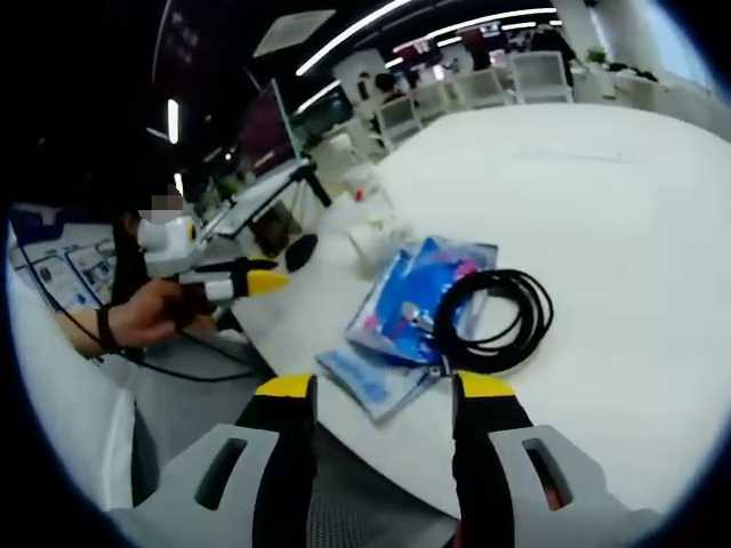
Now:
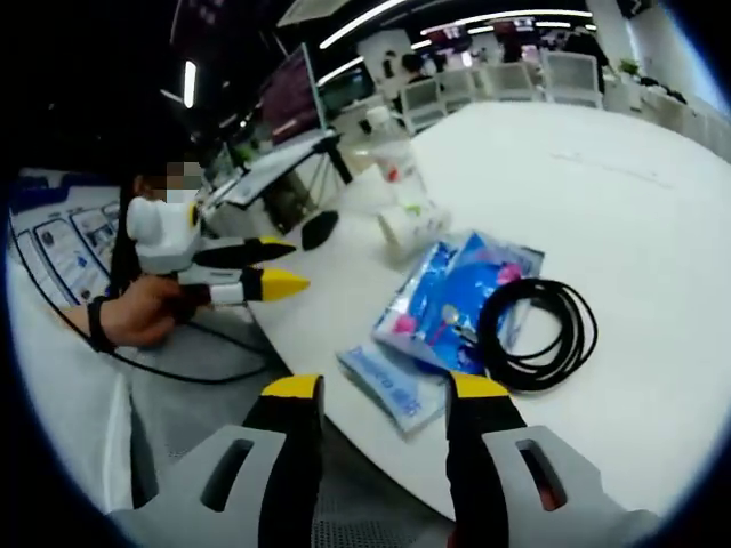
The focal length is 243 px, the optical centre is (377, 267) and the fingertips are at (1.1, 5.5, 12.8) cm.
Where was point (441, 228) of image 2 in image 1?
[404, 237]
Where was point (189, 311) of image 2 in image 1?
[186, 319]
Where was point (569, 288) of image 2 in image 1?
[525, 275]
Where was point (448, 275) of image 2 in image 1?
[406, 277]
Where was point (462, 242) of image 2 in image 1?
[418, 247]
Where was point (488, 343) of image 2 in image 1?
[445, 332]
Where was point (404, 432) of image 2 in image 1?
[375, 419]
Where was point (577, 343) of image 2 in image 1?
[537, 324]
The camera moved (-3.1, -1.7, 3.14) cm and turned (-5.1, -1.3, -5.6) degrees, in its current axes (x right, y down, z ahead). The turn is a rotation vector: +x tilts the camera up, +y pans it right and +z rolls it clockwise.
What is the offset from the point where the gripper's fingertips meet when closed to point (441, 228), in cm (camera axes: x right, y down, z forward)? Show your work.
In image 1: (404, 237)
Lens distortion: too large to triangulate
Depth ≈ 29.7 cm
Right of the camera ≈ 8.1 cm
Down from the camera ≈ -4.9 cm
From the fingertips = (right, down, depth) - fingertips = (8.1, -4.9, 29.7) - (1.1, 5.5, 12.8) = (7.0, -10.4, 16.9) cm
If I closed now, would that point be between the fingertips? no
